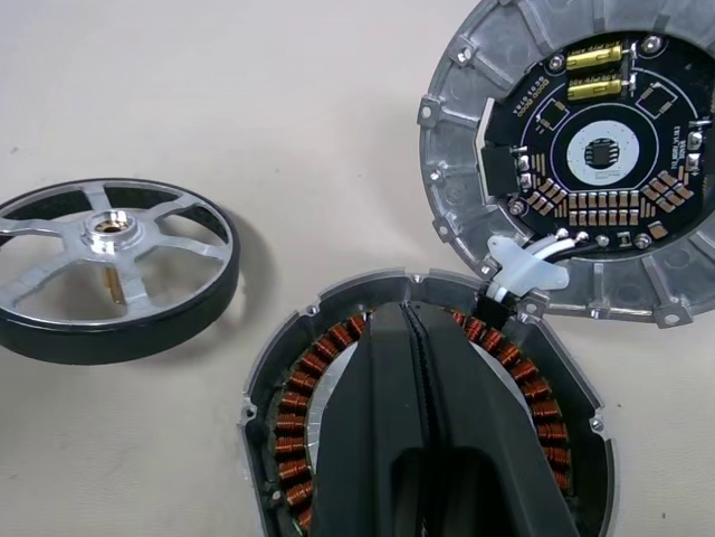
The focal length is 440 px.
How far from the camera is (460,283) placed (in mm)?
139

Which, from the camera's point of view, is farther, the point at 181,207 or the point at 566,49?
the point at 181,207

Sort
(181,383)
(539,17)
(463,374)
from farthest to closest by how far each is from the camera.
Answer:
(181,383) > (539,17) > (463,374)

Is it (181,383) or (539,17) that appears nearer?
(539,17)

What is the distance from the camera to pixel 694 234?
0.10 m

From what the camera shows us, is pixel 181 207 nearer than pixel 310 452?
No

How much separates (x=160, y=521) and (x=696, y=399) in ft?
0.56

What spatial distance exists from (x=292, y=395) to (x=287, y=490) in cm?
2.4

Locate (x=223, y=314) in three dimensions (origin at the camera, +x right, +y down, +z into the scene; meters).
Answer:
(-0.048, 0.017, 0.161)

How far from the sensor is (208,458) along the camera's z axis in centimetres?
13.3

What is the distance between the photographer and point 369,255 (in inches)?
7.10

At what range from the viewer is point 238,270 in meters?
0.17

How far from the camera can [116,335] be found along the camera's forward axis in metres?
0.12

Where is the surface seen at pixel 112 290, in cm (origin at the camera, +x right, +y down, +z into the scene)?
(-8.3, 0.7, 15.0)

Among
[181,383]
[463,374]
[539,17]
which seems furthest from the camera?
[181,383]

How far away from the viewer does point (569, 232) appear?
121 mm

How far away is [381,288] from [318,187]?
0.264ft

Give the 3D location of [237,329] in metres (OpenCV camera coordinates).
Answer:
(-0.042, 0.022, 0.158)

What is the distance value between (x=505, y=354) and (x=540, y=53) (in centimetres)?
8.1

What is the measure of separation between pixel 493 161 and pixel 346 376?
8.0 centimetres

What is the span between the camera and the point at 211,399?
0.14 m

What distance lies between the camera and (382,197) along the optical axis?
0.20 meters

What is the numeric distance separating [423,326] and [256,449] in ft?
0.20
